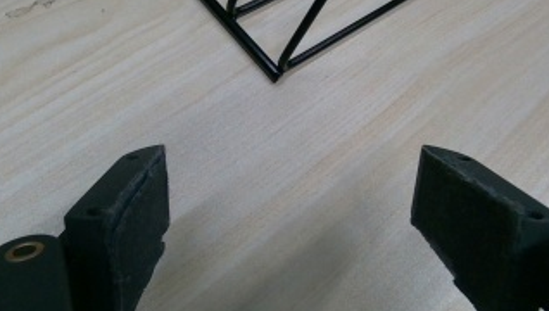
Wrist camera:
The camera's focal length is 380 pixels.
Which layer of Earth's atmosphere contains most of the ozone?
The stratosphere
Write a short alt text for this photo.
A robot gripper's dark jaws hang over a pale wood-grain surface, with part of a black wire frame at the top.
Tell me the distance between the camera and the surface at (x=37, y=177).
12.1 cm
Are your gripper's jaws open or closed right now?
Open
The surface at (x=99, y=152) is how far from the camera?
12.7 cm
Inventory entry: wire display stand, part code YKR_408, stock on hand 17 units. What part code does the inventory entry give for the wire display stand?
YKR_408
Can you tell how much farther the camera is from the rack at (x=278, y=69) than from the surface at (x=140, y=263)?
7.1 cm
Tell me the distance from the viewpoint to the surface at (x=26, y=63).
13.6 cm
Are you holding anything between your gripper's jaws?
No, there is nothing between the jaws.
